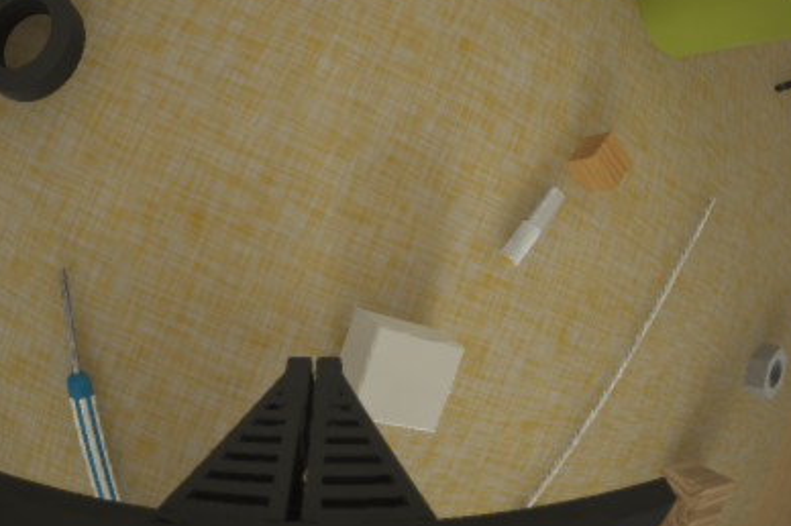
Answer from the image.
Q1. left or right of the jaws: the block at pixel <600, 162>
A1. right

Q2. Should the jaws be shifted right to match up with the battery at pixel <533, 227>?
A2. yes

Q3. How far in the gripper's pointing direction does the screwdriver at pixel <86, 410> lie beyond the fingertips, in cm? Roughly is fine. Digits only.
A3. 4

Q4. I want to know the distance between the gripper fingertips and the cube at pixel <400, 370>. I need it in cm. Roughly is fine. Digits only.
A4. 7

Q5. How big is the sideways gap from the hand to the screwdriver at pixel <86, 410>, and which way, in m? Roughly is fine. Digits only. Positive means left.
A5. +0.10

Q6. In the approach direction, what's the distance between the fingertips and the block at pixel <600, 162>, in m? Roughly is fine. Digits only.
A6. 0.12

